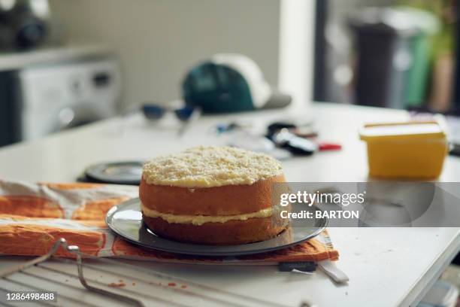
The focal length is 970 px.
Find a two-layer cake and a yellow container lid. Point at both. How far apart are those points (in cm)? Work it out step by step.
Two-layer cake: pixel (211, 196), depth ≈ 133.7 cm
Yellow container lid: pixel (402, 131), depth ≈ 174.1 cm
Offset in the image plane ≈ 35.1 cm
Depth offset = 174.1 - 133.7 = 40.4 cm
Distance = sqrt(offset in the image plane^2 + depth offset^2) = sqrt(35.1^2 + 40.4^2) = 53.5 cm
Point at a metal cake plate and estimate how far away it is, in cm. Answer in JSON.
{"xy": [147, 239], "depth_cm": 135.9}
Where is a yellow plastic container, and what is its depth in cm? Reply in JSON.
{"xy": [405, 149], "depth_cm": 171.0}
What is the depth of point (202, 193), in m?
1.336
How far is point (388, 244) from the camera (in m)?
1.426
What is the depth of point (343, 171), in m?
1.806
